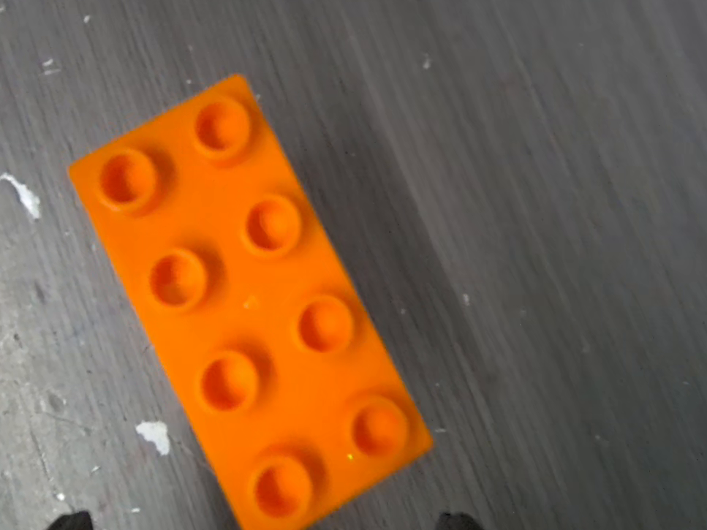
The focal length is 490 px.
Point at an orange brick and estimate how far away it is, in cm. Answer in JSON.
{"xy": [271, 352], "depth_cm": 7.6}
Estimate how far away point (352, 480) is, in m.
0.075
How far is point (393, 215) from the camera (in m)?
0.147
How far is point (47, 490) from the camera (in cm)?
13.6
